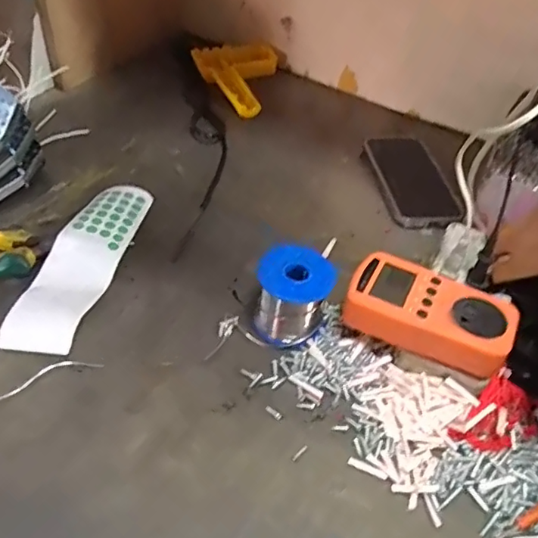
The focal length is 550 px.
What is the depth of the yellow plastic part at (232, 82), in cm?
75.2
